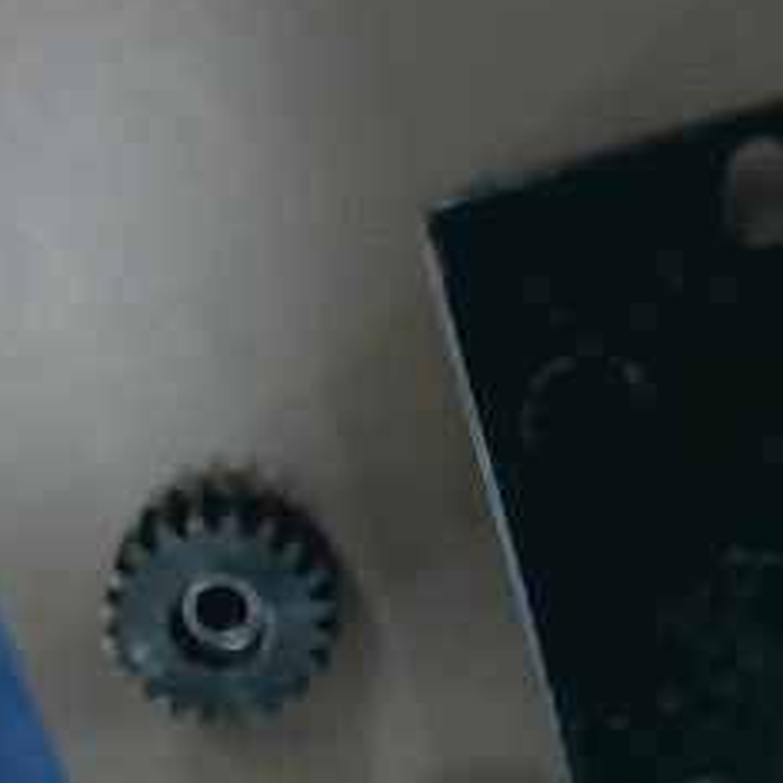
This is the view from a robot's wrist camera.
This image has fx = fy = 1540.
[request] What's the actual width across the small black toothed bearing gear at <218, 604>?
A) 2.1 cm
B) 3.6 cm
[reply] A
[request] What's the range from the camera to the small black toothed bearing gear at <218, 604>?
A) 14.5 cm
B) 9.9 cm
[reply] A
